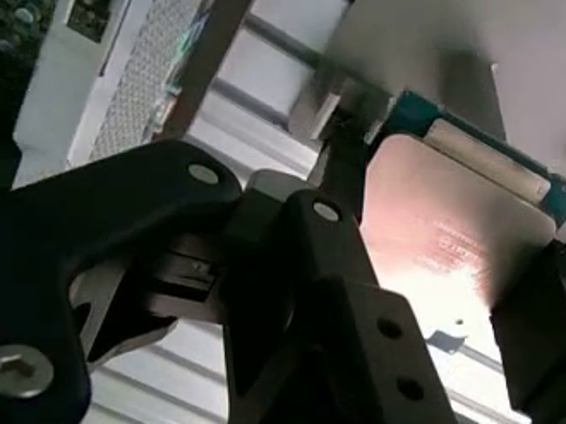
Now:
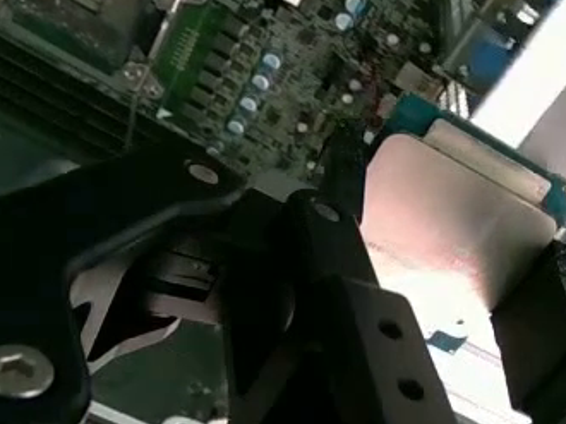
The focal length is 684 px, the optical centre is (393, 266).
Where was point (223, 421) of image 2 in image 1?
out of view
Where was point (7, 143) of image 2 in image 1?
out of view
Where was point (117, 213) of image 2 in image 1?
on the gripper
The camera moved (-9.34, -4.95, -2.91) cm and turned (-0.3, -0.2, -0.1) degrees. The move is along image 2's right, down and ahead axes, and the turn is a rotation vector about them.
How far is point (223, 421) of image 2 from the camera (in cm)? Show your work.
Match in image 1: out of view, so can't triangulate
Depth ≈ 27.3 cm
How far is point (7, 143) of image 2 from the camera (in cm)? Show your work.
Match in image 1: out of view, so can't triangulate
Depth ≈ 35.5 cm
